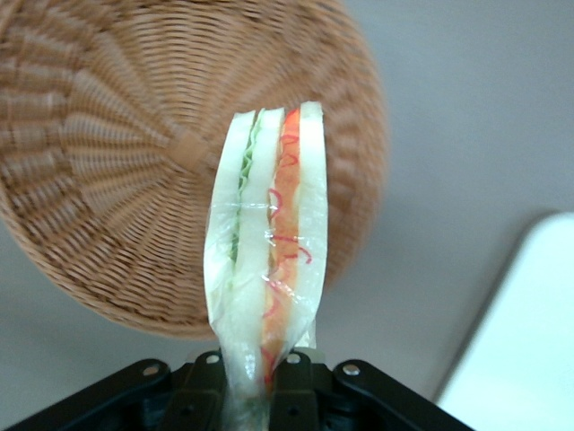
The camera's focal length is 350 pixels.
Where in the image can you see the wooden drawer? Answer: Not in frame
Point to the sandwich. Answer: <267, 241>
How much distance lies between pixel <402, 78> and pixel <526, 319>, point to point, in mm? Answer: 249
Depth to pixel <416, 249>, please. (in mm) Answer: 310
